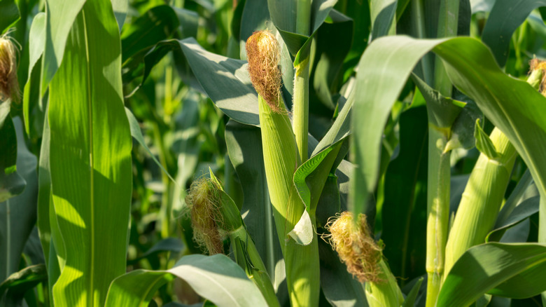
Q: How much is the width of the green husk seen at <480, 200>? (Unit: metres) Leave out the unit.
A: 0.051
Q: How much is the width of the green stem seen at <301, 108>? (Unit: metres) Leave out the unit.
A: 0.020
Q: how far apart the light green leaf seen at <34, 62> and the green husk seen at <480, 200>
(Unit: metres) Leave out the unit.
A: 0.595
